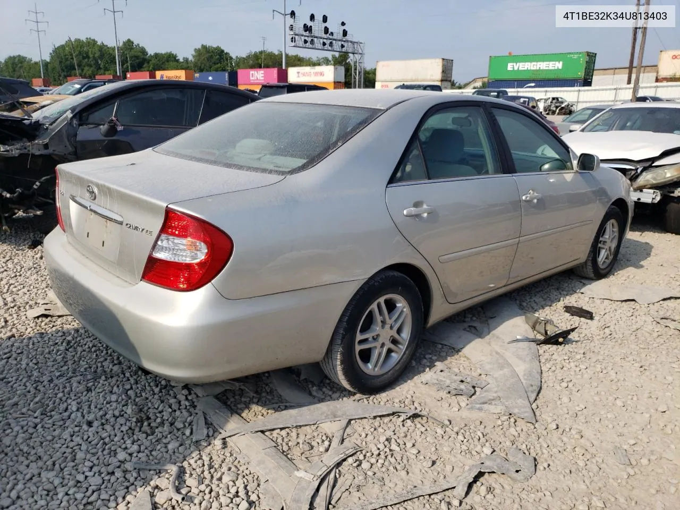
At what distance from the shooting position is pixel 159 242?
2.36 m

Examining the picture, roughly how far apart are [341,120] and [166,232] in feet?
4.07

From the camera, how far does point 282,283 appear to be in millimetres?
2451

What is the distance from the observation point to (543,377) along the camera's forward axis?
338 cm

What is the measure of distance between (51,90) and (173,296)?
27.2 m

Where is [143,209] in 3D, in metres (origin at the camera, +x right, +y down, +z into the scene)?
(-0.84, -0.20, 2.40)

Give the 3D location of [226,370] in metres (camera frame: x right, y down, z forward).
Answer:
(-0.49, 0.50, 2.44)

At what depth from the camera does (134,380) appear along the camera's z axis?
3.09m

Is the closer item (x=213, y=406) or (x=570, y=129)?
(x=213, y=406)

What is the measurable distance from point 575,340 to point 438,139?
174 centimetres

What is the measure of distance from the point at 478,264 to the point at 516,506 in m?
1.53

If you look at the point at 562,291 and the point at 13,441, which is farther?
the point at 562,291

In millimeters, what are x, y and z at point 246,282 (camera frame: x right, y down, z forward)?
(-394, 117, 2348)

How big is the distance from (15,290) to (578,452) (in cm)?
408

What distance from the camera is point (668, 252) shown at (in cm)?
618

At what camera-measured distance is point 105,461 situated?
2.45m

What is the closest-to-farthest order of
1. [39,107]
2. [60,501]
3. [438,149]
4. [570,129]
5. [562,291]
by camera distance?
1. [60,501]
2. [438,149]
3. [562,291]
4. [39,107]
5. [570,129]

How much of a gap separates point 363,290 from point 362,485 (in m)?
0.90

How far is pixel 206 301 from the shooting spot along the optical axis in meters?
2.28

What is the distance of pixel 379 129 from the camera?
3006 millimetres

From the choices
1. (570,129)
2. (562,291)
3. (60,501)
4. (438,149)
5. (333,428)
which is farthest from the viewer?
(570,129)

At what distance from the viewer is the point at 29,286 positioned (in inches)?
176

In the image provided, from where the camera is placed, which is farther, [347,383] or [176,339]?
[347,383]
